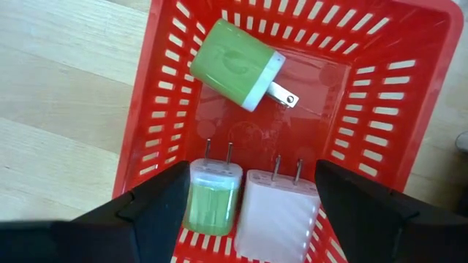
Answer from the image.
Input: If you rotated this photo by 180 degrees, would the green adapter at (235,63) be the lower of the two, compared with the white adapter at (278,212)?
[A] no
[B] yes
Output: B
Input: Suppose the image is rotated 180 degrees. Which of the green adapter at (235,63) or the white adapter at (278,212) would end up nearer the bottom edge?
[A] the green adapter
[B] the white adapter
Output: A
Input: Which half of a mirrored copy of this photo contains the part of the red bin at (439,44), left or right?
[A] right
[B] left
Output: B
